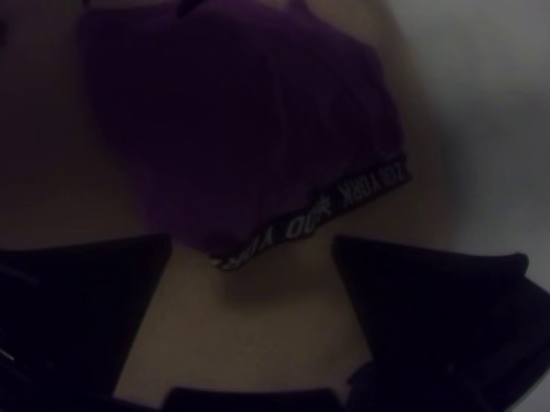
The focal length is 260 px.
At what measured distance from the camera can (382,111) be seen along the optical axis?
31.0cm

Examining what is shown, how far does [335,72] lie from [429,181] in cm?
29.2

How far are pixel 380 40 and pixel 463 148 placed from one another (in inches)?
14.18

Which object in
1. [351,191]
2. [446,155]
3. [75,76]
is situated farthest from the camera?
[446,155]

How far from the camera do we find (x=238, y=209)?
0.528ft

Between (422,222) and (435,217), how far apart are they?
69 mm

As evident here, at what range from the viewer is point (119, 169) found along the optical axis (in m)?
0.153

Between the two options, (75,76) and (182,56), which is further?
(182,56)

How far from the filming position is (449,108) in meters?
0.568

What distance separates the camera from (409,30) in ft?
2.028

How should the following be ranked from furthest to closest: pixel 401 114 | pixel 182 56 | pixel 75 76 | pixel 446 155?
pixel 446 155, pixel 401 114, pixel 182 56, pixel 75 76

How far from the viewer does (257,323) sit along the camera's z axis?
7.82 inches

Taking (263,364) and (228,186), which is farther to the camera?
(263,364)

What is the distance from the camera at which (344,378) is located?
251 mm

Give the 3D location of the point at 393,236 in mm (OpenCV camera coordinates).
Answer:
(159, 45, 328)

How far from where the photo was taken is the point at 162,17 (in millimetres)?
172

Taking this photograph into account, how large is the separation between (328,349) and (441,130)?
640mm

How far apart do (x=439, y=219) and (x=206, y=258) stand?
45.6 cm

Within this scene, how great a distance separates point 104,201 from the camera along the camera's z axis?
0.145m

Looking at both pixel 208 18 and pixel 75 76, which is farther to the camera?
pixel 208 18

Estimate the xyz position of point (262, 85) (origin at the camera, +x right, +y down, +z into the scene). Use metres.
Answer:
(-0.010, -0.104, 0.210)

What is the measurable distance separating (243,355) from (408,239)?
0.939ft

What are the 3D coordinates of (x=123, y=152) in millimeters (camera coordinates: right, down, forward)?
(-102, -34, 153)
